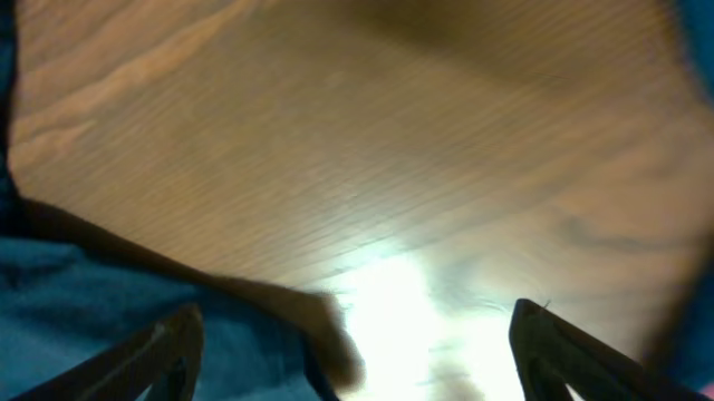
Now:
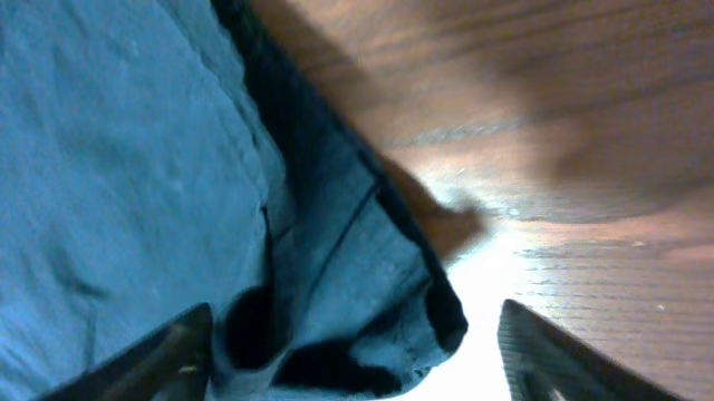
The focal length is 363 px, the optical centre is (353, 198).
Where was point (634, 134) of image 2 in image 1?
out of view
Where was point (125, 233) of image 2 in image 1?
out of view
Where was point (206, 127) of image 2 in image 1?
out of view
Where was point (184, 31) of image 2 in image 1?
out of view
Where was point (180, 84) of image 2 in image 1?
out of view
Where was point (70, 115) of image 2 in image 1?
out of view
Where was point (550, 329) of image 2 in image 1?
on the gripper
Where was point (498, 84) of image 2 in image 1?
out of view
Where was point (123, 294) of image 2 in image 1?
out of view
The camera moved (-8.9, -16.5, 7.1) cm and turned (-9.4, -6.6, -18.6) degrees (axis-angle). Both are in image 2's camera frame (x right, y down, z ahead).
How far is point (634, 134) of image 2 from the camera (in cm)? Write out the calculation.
Same point in image 1: out of view, so can't triangulate
Depth by eye ≈ 10.9 cm
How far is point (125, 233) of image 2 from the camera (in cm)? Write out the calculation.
Same point in image 1: out of view, so can't triangulate
Depth by eye ≈ 19.4 cm
